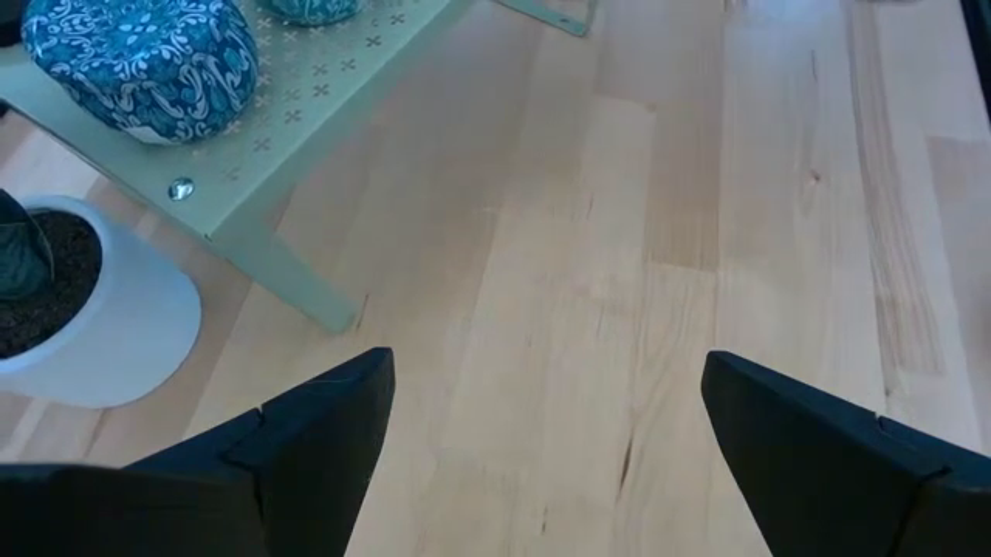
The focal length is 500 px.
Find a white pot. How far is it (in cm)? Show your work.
Location: (115, 353)
Endpoints: (90, 406), (118, 225)
Size in pixels = √((118 − 90)² + (406 − 225)²) = 183 px
True size ≈ 9.8 cm
Depth = focal length × true size / size in pixels = 500 × 9.8 / 183 = 26.8 cm
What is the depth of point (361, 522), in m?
0.256
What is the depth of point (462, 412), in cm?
27.9
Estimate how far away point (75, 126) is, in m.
0.191
